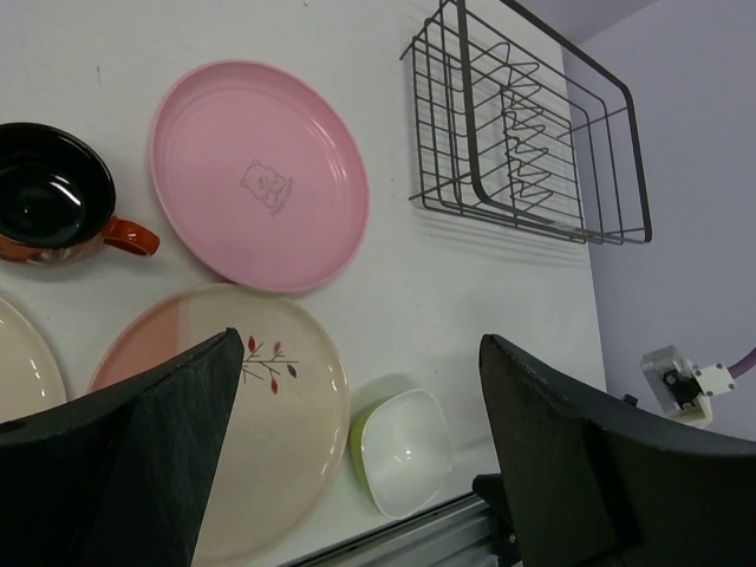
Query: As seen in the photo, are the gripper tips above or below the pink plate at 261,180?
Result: Below
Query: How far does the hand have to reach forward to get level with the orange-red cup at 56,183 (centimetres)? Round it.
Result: About 15 cm
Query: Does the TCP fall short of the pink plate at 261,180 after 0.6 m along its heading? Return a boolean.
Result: False
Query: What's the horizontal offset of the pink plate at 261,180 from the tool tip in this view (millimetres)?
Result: Left 98 mm
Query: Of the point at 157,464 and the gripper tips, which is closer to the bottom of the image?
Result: The point at 157,464
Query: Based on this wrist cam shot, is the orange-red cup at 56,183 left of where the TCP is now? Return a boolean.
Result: True
